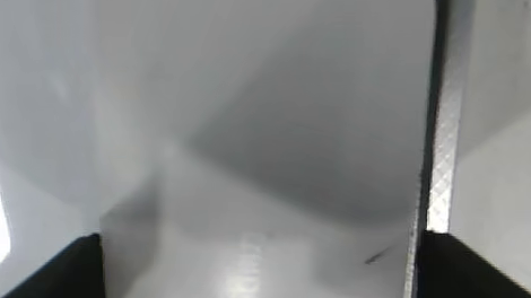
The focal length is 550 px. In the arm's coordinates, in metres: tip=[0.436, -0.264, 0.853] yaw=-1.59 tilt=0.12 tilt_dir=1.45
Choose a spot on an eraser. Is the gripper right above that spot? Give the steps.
Eraser: pixel (262, 106)
Going straight down, the gripper lands at: (259, 269)
Gap right in the picture: about 0.001 m
Gap up in the picture: about 0.040 m
Picture right, in the arm's axes = (cos(yaw), sin(yaw)) = (cos(-1.59), sin(-1.59)) = (-0.019, -1.000)
Picture up, in the arm's axes = (-sin(yaw), cos(yaw)) = (1.000, -0.019)
Move = gap right * picture right + gap up * picture up = 0.001 * (-0.019, -1.000) + 0.040 * (1.000, -0.019) = (0.040, -0.002) m
New position = tip + move = (0.436, -0.264) + (0.040, -0.002) = (0.476, -0.266) m
Length of the move = sqrt(0.040^2 + (-0.002)^2) = 0.040 m
Lined up (within 0.02 m)? 0.040 >= 0.02, so no
